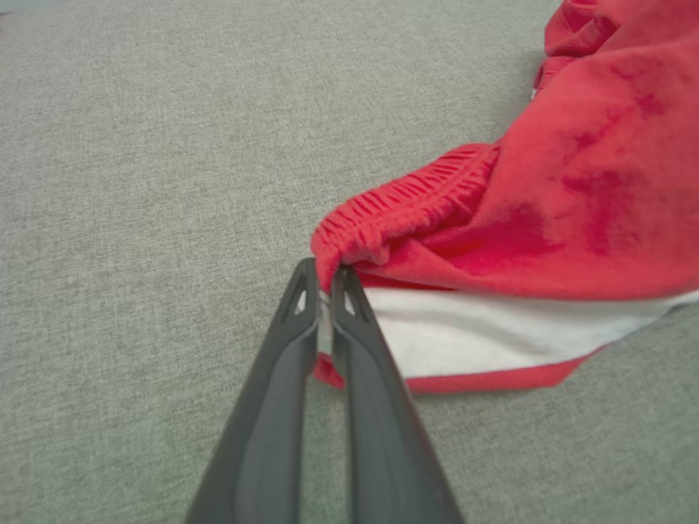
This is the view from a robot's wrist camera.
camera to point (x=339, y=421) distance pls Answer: It's roughly 11.3 centimeters from the lens.
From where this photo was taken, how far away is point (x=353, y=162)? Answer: Somewhere near 16.1 centimeters.
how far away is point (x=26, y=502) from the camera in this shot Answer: About 9.1 centimeters.
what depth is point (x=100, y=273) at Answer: Point (x=100, y=273) sits about 12.3 centimeters away.
